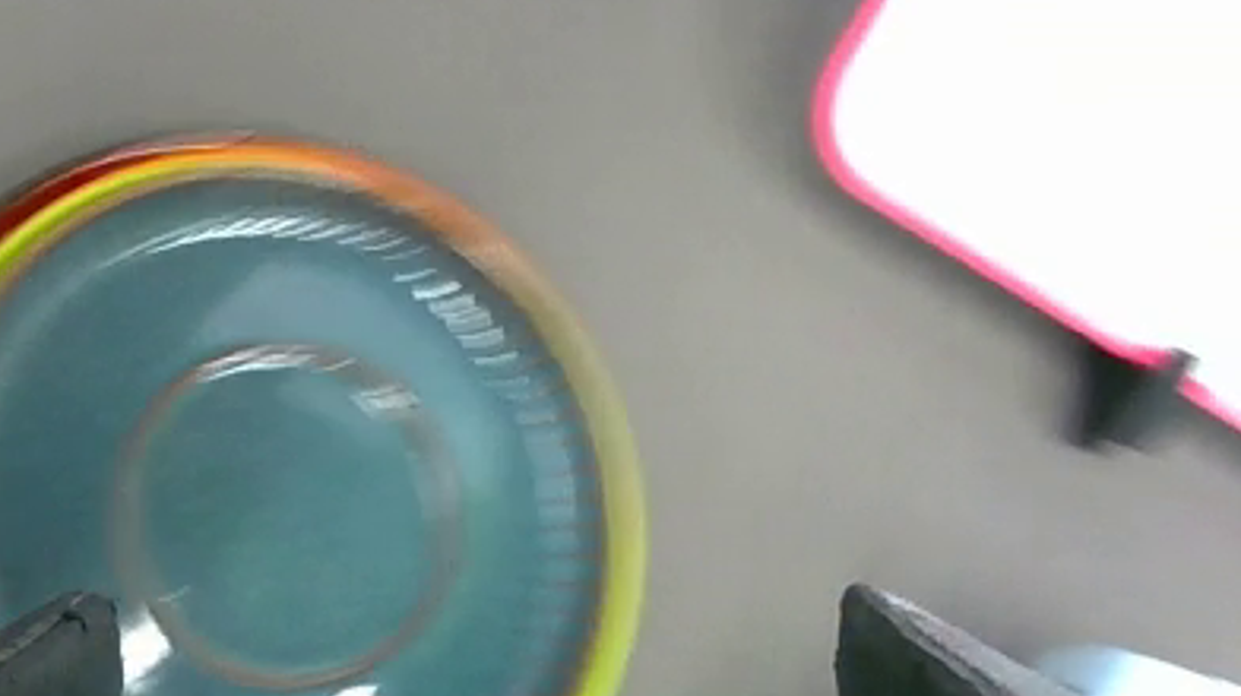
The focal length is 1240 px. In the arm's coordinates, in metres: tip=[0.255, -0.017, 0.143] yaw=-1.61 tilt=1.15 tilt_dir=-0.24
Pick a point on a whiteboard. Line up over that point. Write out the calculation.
Whiteboard: at (1141, 71)
Where the gripper would land: (267, 669)
Gap right in the image ≈ 0.211 m
Gap up in the image ≈ 0.155 m
Image right, in the arm's axes = (cos(yaw), sin(yaw)) = (cos(-1.61), sin(-1.61)) = (-0.039, -0.999)
Image up, in the arm's axes = (-sin(yaw), cos(yaw)) = (0.999, -0.039)
Move = gap right · image right + gap up · image up = 0.211 · (-0.039, -0.999) + 0.155 · (0.999, -0.039) = (0.147, -0.217) m
New position = tip + move = (0.255, -0.017) + (0.147, -0.217) = (0.402, -0.234) m
Length of the move = √(0.147² + (-0.217)²) = 0.262 m
Lined up to begin with (within 0.02 m)? 0.262 ≥ 0.02, so no
